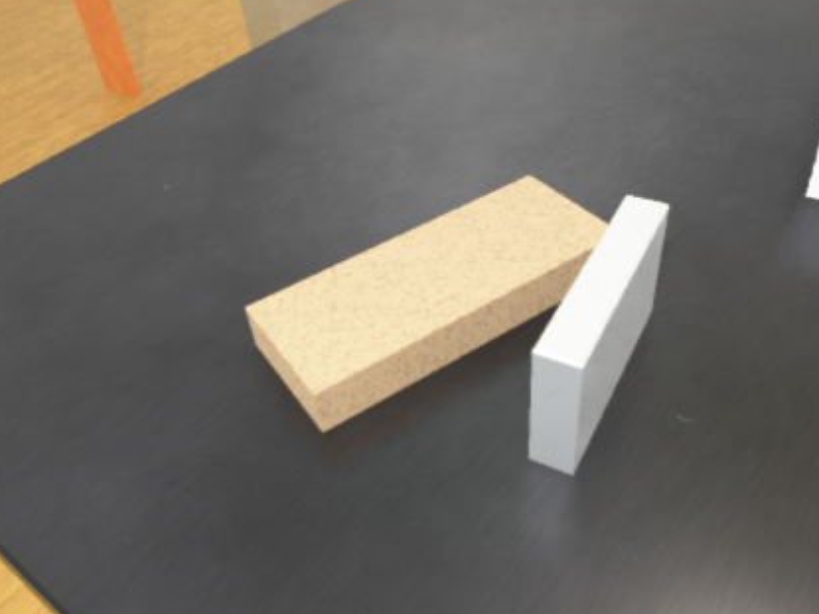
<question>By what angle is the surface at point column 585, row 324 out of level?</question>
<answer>0°.</answer>
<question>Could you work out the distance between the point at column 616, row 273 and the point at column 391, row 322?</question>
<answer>87 millimeters.</answer>
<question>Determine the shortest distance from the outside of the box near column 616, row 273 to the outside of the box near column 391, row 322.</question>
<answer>14 millimeters.</answer>
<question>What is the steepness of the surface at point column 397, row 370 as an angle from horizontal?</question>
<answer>90°.</answer>
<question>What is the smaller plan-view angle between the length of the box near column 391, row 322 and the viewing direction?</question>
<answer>61°.</answer>
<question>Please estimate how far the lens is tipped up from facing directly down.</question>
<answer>48°.</answer>
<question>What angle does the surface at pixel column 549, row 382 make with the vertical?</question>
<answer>0°.</answer>
